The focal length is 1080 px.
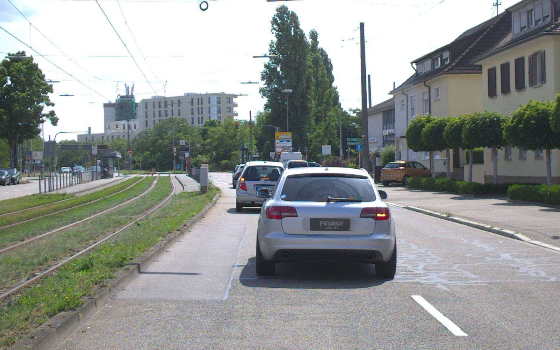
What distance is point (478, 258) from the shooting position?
17632mm

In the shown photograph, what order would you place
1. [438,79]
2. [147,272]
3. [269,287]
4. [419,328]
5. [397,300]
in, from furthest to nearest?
1. [438,79]
2. [147,272]
3. [269,287]
4. [397,300]
5. [419,328]

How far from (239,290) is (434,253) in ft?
20.8

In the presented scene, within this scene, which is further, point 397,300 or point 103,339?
point 397,300

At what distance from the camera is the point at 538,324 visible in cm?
1037

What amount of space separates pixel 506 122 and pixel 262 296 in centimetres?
3432

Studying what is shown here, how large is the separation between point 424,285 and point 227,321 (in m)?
3.85

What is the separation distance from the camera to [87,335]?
9467 millimetres

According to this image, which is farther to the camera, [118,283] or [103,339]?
[118,283]

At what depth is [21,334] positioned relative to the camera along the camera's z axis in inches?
356

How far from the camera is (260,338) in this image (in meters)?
9.33

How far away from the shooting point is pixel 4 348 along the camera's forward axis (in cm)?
824

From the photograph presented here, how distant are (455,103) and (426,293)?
5422 cm

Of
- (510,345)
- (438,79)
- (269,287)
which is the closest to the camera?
(510,345)

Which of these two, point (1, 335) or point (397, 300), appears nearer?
point (1, 335)

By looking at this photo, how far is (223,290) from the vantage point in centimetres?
1280

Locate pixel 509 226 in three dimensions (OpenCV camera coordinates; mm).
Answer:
(5179, 1145, 24404)

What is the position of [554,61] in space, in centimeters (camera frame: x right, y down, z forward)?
(1164, -476, 4593)

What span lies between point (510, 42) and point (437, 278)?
138ft

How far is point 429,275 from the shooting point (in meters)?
14.8

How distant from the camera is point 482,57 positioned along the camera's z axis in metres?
57.1

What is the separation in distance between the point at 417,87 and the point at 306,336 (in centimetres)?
6883

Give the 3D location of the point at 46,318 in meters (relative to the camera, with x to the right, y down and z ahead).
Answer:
(-2.15, 1.31, 9.98)
